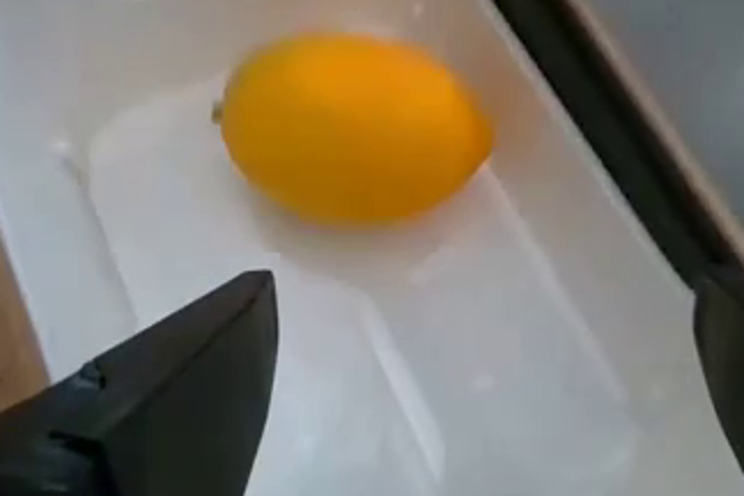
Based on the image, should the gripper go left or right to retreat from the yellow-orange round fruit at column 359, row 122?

Right

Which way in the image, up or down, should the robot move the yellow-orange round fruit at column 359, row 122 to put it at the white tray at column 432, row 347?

Down

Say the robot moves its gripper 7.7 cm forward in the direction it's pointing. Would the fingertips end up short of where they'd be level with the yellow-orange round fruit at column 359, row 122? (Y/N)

Y

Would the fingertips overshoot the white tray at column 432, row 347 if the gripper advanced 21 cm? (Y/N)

Y

